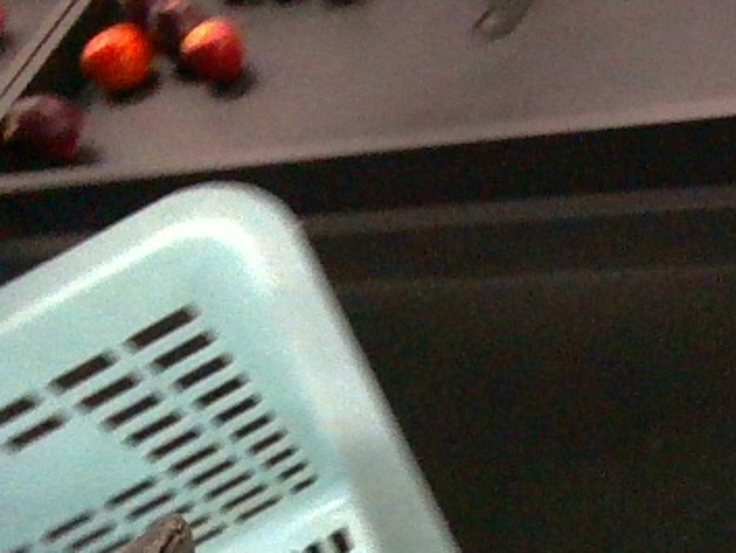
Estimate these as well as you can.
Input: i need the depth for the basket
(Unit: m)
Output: 0.294 meters
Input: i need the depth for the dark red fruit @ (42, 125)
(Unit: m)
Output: 1.012 meters
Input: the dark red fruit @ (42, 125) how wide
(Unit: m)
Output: 0.091 meters
